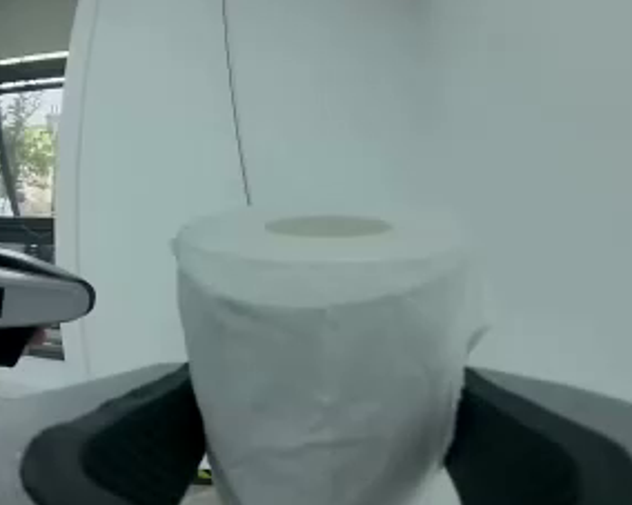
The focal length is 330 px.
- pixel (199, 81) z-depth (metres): 1.20
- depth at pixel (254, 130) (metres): 1.25
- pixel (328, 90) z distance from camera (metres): 1.29
